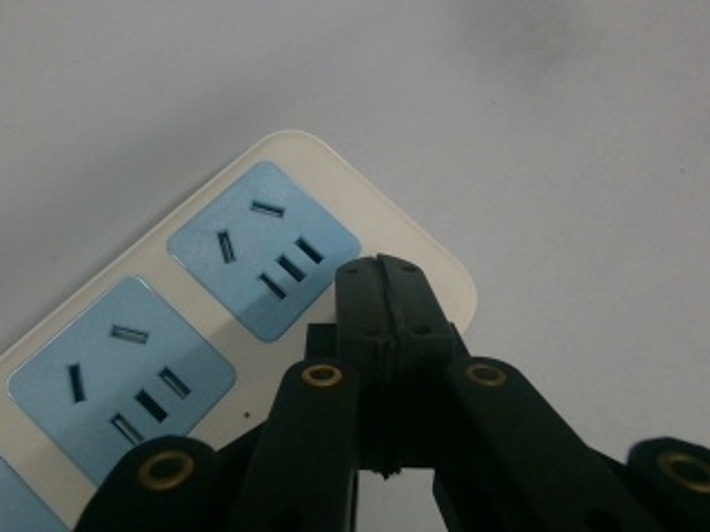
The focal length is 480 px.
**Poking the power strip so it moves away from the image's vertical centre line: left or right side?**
right

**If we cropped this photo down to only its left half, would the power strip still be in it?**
yes

